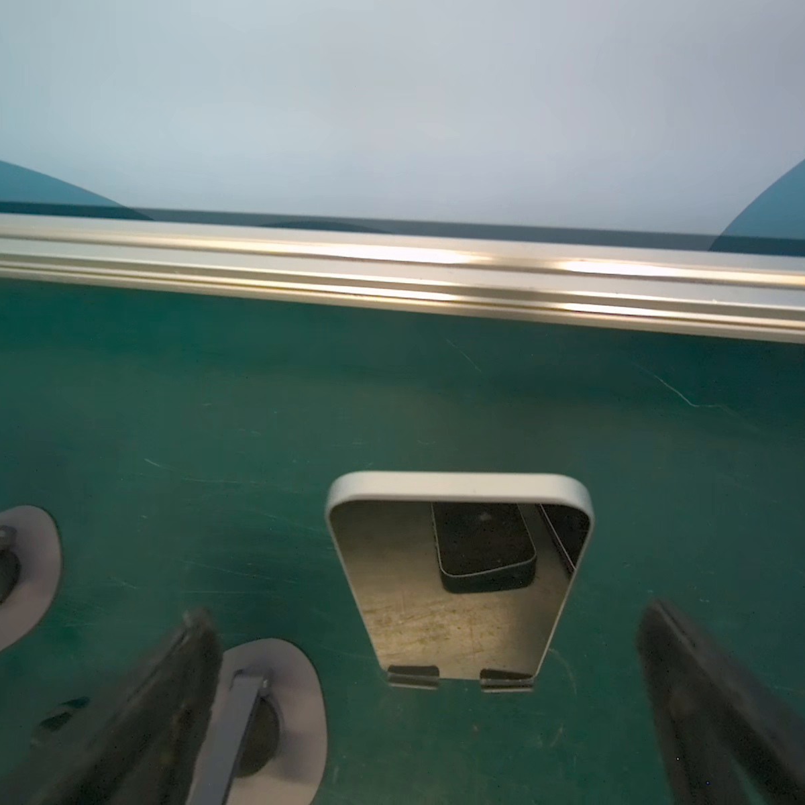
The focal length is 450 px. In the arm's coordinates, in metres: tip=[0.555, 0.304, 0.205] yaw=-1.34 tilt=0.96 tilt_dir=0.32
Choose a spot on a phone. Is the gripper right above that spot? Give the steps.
Phone: pixel (459, 583)
Where the gripper would land: (440, 625)
Gap right in the image ≈ 0.008 m
Gap up in the image ≈ 0.012 m
Image right, in the arm's axes = (cos(yaw), sin(yaw)) = (cos(-1.34), sin(-1.34)) = (0.229, -0.973)
Image up, in the arm's axes = (-sin(yaw), cos(yaw)) = (0.973, 0.229)
Move = gap right · image right + gap up · image up = 0.008 · (0.229, -0.973) + 0.012 · (0.973, 0.229) = (0.014, -0.005) m
Goal = tip + move = (0.555, 0.304) + (0.014, -0.005) = (0.569, 0.299) m
Distance to move = √(0.014² + (-0.005)²) = 0.015 m
Lined up (within 0.02 m)? 0.015 < 0.02, so yes
